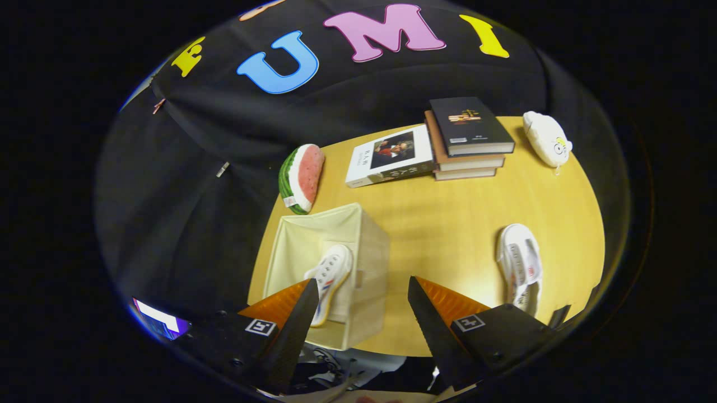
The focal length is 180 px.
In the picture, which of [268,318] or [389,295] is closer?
[268,318]

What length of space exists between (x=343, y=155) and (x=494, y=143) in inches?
21.57

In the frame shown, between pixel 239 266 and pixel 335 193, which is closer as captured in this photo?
pixel 335 193

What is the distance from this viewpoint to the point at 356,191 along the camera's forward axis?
22.19 inches

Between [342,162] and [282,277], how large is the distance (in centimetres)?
50.5

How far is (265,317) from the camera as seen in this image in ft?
0.252

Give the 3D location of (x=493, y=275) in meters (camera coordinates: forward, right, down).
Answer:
(0.283, 0.263, 0.155)

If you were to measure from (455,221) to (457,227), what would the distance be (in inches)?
0.66

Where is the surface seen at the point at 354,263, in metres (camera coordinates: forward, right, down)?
(0.254, -0.014, 0.091)

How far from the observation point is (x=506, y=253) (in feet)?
0.858

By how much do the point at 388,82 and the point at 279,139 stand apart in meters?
0.597

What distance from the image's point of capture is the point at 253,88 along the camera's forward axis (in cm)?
52.1

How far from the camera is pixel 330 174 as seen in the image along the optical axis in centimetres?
66.3

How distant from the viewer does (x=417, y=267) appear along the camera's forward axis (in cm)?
37.3

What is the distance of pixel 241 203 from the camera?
0.903m

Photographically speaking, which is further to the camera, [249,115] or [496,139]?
[249,115]

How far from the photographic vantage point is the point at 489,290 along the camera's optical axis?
27.1 centimetres
